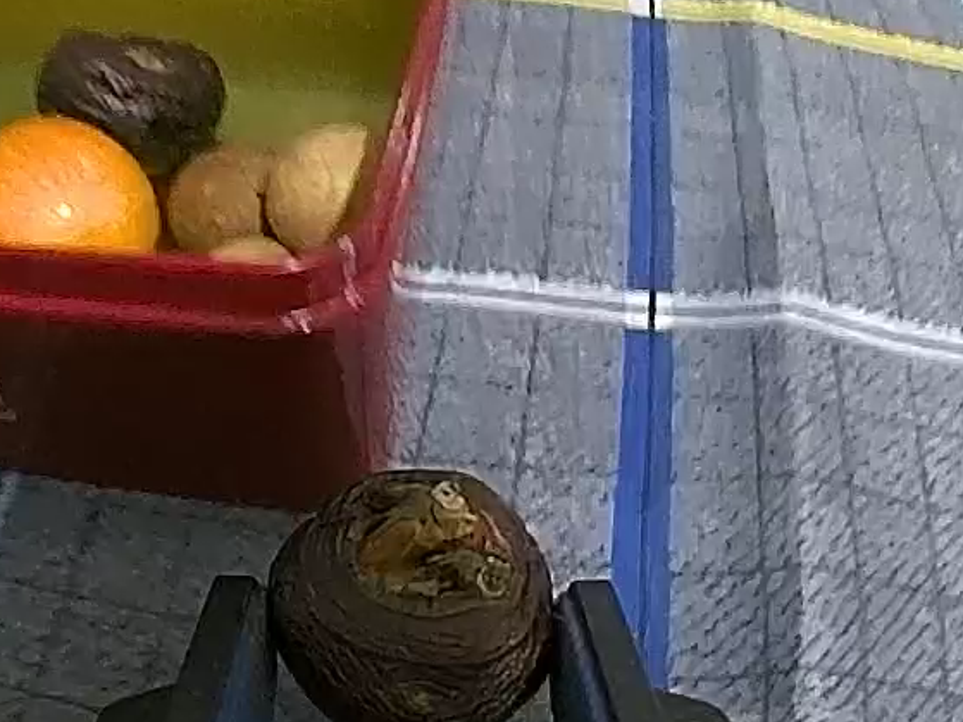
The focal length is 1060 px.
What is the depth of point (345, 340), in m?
0.137
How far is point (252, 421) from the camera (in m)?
0.148
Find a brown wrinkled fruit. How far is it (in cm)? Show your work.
Position in the image: (410, 638)
Edges: (307, 695), (526, 527)
Apparent span = √((526 − 307)² + (695 − 527)²) = 276 px
Physical span ≈ 3.1 cm
Depth = focal length × physical span / apparent span = 1060 × 3.1 / 276 = 11.9 cm
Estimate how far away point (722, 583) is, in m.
0.155
